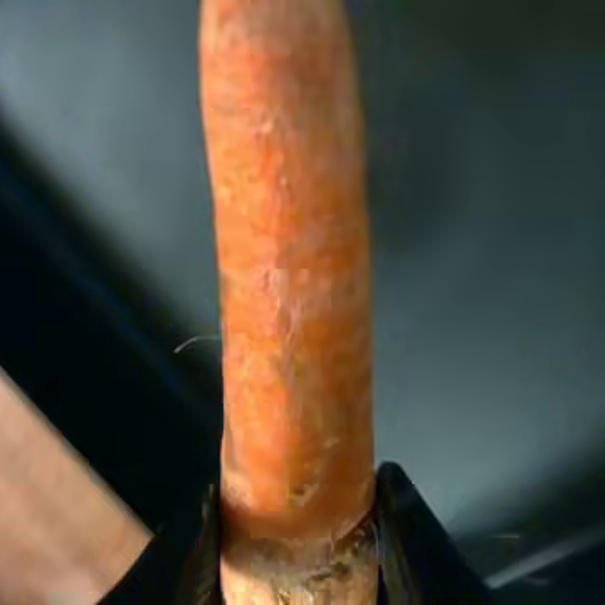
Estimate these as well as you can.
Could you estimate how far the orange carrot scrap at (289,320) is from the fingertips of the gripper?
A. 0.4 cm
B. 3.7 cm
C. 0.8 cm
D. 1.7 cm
B. 3.7 cm
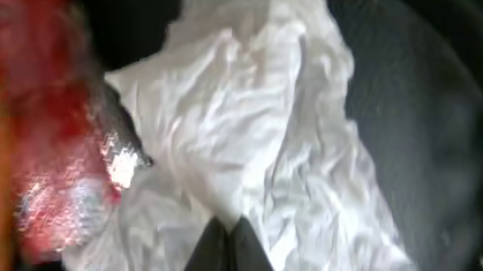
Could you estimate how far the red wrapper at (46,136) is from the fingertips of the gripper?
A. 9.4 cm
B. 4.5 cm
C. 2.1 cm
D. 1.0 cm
A. 9.4 cm
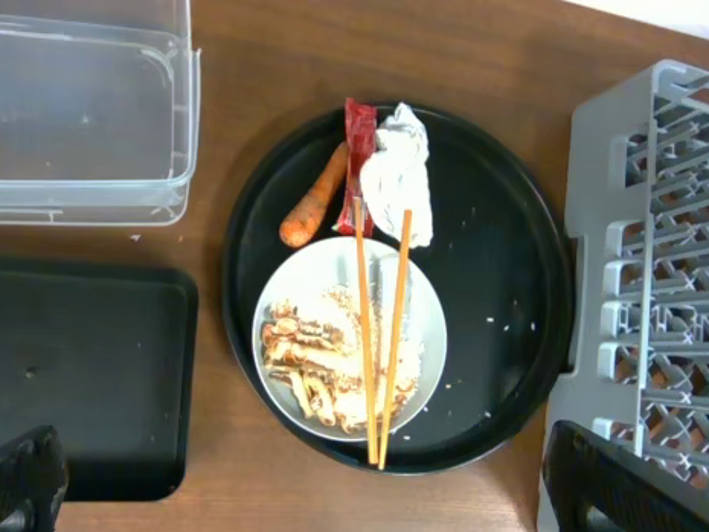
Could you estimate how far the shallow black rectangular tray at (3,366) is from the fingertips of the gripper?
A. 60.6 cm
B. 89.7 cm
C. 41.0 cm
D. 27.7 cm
C. 41.0 cm
